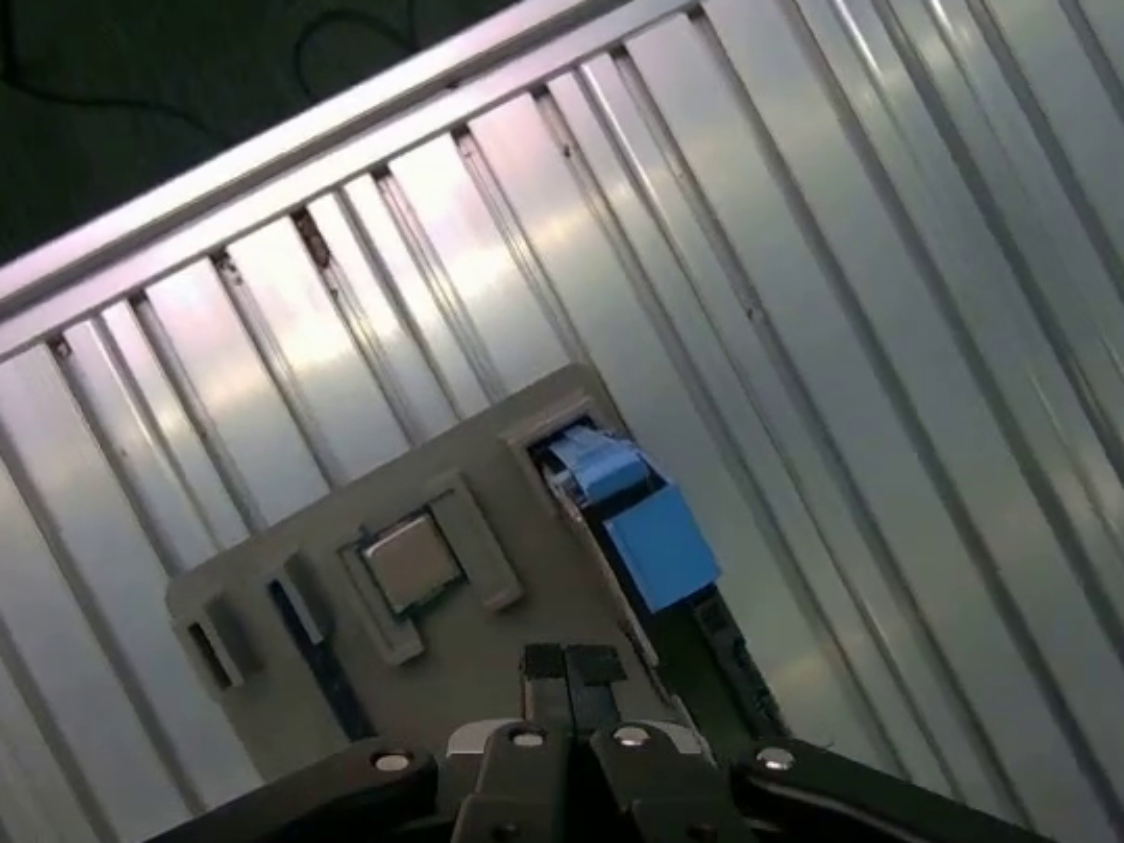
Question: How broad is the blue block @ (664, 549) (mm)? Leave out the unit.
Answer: 21

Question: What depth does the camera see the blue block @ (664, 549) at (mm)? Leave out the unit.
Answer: 207

